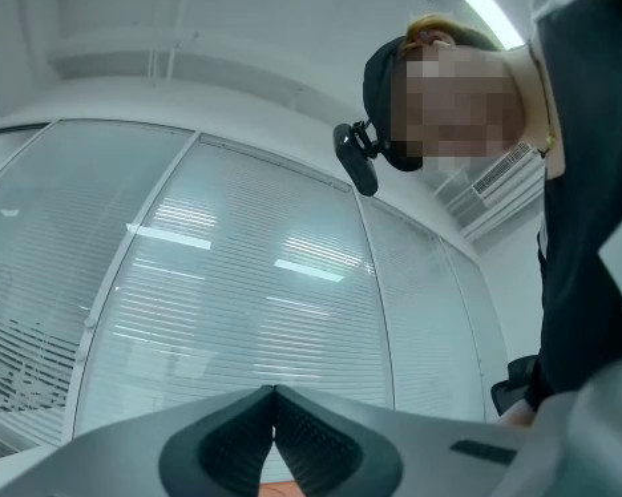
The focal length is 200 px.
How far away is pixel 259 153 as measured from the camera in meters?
1.170

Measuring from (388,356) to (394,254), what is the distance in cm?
64.2

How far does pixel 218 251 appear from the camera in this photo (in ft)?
2.234

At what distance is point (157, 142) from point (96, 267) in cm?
77.7

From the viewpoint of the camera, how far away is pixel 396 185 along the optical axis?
197.7cm

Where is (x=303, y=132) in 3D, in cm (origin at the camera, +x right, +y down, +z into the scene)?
(-3.4, -99.8, 166.3)

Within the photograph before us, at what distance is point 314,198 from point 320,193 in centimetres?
9.0

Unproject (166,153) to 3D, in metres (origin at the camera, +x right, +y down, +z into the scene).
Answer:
(-0.693, -0.516, 0.830)

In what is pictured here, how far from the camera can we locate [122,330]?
378mm

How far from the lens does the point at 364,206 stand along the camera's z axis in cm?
139.1

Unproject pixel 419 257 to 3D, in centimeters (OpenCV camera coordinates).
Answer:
(77.6, 4.3, 140.9)

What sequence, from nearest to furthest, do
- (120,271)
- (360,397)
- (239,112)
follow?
(120,271)
(360,397)
(239,112)

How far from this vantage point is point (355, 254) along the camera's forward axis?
1046 mm

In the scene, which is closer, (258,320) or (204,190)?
(258,320)

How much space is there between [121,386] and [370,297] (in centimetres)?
100.2

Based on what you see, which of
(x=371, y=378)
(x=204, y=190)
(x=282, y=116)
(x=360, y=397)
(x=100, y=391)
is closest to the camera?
(x=100, y=391)

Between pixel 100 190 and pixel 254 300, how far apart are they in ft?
2.606

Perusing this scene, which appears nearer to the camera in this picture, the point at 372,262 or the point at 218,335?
the point at 218,335

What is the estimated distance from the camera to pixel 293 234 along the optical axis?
0.911 m

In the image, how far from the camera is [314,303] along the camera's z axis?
75.5 cm

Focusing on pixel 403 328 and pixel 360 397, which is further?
pixel 403 328

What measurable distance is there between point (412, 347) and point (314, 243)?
69.8 cm

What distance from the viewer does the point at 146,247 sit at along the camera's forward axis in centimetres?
54.6
